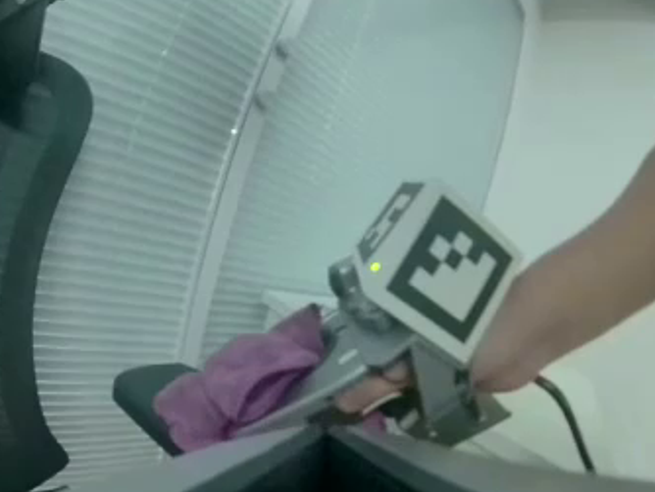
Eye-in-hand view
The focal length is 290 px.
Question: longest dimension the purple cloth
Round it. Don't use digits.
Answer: Eleven centimetres.

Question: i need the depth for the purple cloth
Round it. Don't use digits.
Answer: Sixteen centimetres.

